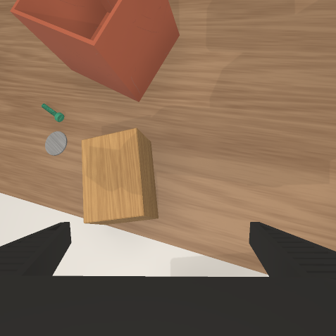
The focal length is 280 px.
[request] Okay so which is closer to the fingers, the coin at (55, 143) or the bin at (116, 44)? Reply in plain English.
[reply] Closest is the bin.
[request] Okay so which is closer to the fingers, the bolt at (56, 115) or the block at (118, 178)? Reply in plain English.
[reply] Closest is the block.
